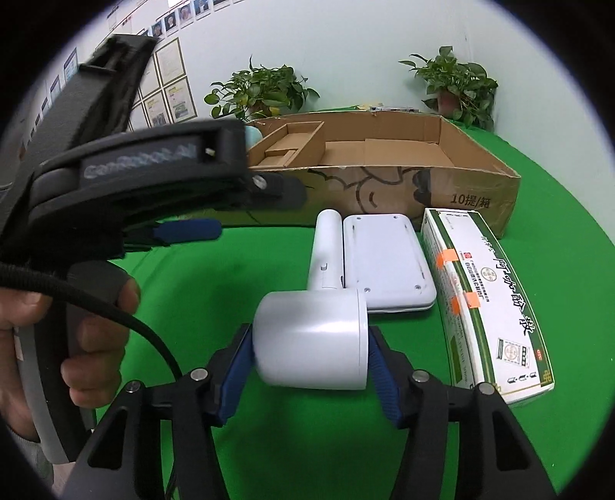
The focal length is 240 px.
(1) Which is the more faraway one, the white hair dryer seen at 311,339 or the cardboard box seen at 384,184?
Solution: The cardboard box.
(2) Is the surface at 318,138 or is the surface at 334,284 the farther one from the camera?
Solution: The surface at 318,138.
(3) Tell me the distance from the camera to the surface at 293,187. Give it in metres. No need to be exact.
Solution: ~0.12 metres.
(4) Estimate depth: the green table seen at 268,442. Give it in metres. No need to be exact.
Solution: ~0.11 metres.
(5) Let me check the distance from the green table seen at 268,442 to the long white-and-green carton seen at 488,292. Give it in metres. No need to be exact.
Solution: ~0.17 metres.
